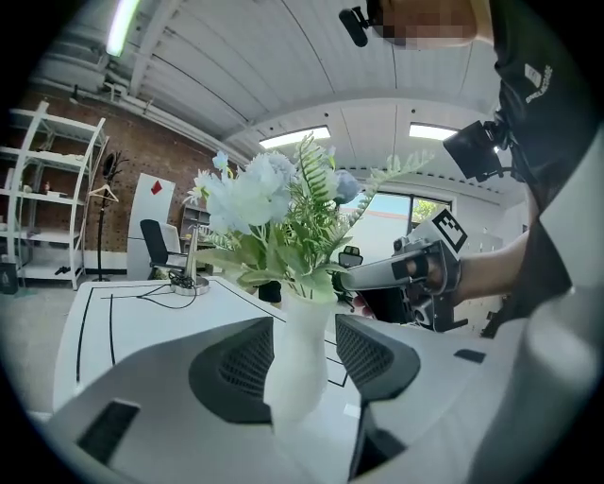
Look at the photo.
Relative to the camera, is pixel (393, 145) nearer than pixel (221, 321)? no
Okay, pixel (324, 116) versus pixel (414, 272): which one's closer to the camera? Of pixel (324, 116) and pixel (414, 272), nearest the camera position is pixel (414, 272).
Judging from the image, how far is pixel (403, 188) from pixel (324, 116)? The direct distance between pixel (403, 188) and pixel (324, 116) works out to 2.15m.
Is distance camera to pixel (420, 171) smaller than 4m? yes
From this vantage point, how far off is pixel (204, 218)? The range from the camera to pixel (204, 218) is 2.47m.
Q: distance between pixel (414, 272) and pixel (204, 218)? The distance from pixel (414, 272) to pixel (204, 218) is 3.19m.
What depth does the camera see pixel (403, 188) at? The estimated depth of pixel (403, 188) from the camera is 2.57m.
